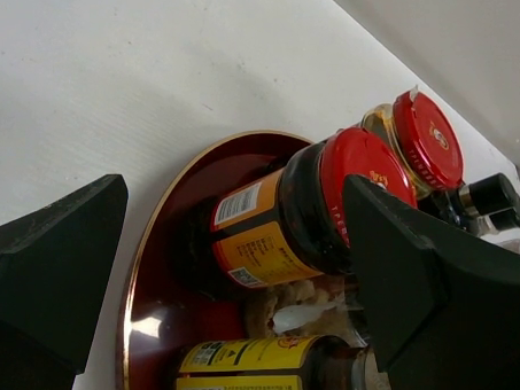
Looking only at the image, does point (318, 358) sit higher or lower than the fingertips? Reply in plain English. In the image, point (318, 358) appears lower than the fingertips.
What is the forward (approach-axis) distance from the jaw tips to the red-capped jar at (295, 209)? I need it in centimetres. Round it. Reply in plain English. The approach depth from the fingertips to the red-capped jar at (295, 209) is about 2 centimetres.
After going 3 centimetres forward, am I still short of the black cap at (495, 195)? Yes.
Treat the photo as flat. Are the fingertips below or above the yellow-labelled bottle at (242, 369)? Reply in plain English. In the photo, the fingertips are above the yellow-labelled bottle at (242, 369).
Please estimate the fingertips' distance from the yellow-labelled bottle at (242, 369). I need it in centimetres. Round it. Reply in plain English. Distance from the claw tips to the yellow-labelled bottle at (242, 369) is estimated at 11 centimetres.
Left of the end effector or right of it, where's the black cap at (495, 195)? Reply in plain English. Compared with the jaws, the black cap at (495, 195) is off to the right.
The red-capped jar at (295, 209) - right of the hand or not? Yes.
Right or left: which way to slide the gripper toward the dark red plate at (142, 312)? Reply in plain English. Relative to the gripper, the dark red plate at (142, 312) is on the left.
